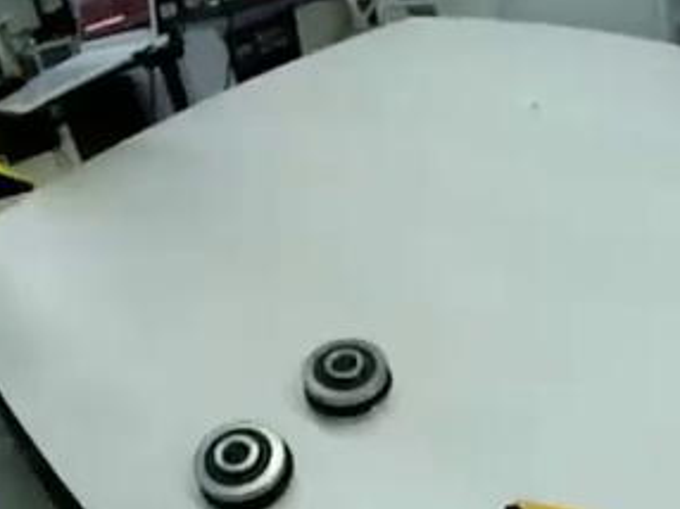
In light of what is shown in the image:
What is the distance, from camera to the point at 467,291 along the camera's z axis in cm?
30.8

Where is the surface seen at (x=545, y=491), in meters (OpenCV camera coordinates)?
(0.094, 0.101, 0.191)

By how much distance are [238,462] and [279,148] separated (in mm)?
398

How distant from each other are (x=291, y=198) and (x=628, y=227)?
285mm

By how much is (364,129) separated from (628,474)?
1.462 ft

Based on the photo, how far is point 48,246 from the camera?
0.439 meters

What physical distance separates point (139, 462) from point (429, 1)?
2515 mm

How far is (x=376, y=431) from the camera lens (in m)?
0.232

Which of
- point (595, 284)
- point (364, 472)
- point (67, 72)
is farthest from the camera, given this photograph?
point (67, 72)

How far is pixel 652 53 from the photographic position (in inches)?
29.25

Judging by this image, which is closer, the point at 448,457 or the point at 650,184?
the point at 448,457

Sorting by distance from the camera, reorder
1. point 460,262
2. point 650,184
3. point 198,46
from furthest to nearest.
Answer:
1. point 198,46
2. point 650,184
3. point 460,262

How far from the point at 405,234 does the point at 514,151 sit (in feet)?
0.579

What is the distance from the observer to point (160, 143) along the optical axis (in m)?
0.629

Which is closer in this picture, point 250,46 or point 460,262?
point 460,262

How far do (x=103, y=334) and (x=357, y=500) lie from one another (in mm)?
213

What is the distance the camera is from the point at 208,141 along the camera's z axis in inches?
23.52

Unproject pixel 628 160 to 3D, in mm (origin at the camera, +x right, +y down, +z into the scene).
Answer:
(284, -89, 425)

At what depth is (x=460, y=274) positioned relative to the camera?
323 mm

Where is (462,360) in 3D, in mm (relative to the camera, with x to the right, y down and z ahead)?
(67, 56, 262)

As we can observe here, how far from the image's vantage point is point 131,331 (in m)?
0.316

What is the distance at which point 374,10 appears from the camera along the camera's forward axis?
2506mm

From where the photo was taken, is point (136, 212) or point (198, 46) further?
point (198, 46)
